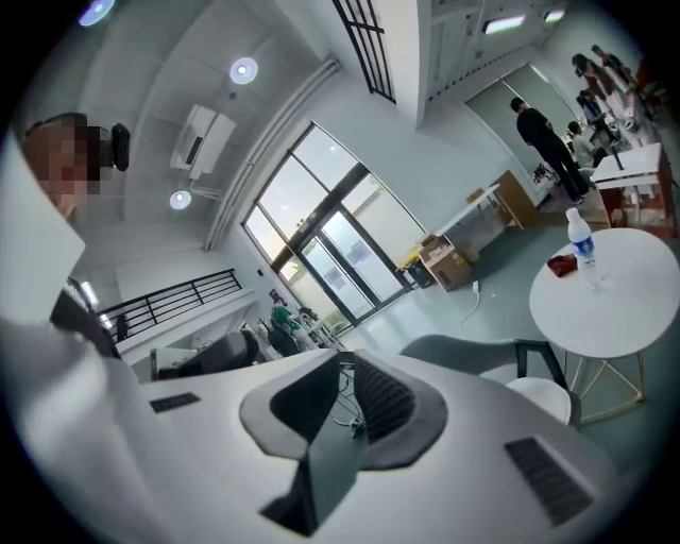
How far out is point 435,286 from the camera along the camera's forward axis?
8.296ft

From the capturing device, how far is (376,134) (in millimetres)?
2358

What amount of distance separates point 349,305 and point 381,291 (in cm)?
83.9

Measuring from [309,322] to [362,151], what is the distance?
11.888ft

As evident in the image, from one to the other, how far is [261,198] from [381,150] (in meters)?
3.122

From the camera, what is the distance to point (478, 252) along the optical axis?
2.170m

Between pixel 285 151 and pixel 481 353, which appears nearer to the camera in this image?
pixel 481 353

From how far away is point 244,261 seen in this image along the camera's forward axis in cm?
397.8

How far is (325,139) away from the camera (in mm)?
2960

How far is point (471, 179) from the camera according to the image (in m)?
2.059

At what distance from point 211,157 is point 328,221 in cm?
300.8

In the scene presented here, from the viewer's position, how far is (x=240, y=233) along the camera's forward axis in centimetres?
382.3

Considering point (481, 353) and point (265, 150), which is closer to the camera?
point (481, 353)

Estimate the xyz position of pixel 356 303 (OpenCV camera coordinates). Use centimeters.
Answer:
(25.7, 71.3, 362.8)

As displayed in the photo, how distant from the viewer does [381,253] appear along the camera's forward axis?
321.1 centimetres

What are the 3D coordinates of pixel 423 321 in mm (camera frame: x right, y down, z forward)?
(1051, 663, 1992)

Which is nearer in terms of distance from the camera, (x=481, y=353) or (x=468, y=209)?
(x=481, y=353)

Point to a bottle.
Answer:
[579,245]
